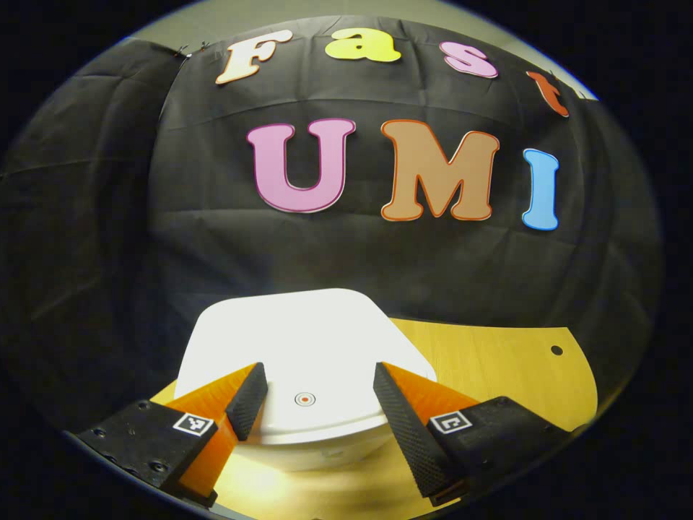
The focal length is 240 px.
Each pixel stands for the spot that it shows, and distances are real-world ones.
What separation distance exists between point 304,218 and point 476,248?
1.919ft

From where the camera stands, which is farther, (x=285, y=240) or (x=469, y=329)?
(x=285, y=240)

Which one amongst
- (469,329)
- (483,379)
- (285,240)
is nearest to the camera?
(483,379)

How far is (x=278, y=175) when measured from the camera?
701 mm

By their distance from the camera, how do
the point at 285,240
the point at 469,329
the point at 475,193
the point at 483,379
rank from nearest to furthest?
the point at 483,379, the point at 469,329, the point at 475,193, the point at 285,240

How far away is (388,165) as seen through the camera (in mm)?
634

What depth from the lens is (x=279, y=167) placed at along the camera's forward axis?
68.6 cm

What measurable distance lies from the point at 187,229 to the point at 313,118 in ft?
2.26

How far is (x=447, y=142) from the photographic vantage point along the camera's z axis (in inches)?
22.19

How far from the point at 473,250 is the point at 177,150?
47.02 inches

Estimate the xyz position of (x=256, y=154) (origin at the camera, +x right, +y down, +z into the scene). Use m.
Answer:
(-0.303, -0.422, 0.679)

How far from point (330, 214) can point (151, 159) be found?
2.677 feet

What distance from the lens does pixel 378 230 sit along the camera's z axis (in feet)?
2.38

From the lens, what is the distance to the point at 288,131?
24.33 inches

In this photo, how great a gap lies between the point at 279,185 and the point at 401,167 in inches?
16.00

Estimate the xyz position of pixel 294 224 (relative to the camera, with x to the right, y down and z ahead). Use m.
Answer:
(-0.177, -0.141, 0.767)

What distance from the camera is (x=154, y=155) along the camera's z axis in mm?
604

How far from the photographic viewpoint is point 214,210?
0.77 m

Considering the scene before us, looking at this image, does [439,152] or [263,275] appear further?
[263,275]

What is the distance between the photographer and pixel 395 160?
62.1 cm

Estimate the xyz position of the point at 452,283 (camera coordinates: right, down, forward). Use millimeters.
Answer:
(372, 90, 733)

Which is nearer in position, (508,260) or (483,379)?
(483,379)

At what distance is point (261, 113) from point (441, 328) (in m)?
0.93
